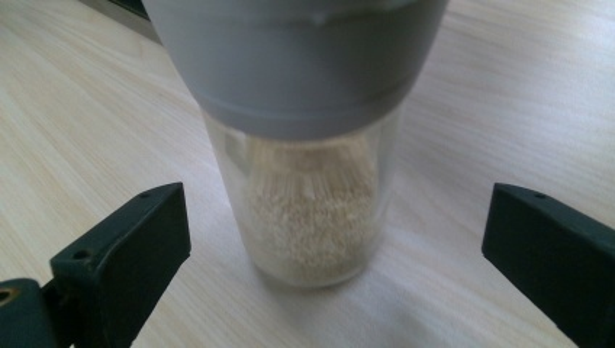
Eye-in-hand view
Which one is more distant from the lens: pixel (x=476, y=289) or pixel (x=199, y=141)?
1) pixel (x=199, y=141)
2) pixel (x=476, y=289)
1
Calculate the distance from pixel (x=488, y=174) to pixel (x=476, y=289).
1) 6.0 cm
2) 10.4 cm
1
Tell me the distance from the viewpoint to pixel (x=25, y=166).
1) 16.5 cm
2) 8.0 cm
1
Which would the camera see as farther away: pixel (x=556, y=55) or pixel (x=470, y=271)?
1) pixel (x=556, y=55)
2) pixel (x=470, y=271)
1
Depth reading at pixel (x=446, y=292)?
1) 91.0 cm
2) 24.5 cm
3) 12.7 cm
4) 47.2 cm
3
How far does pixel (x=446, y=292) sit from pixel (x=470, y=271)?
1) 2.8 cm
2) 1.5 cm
2
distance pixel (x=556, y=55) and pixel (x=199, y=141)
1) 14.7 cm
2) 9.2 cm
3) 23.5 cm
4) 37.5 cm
3
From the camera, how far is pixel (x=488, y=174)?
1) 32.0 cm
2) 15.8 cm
2
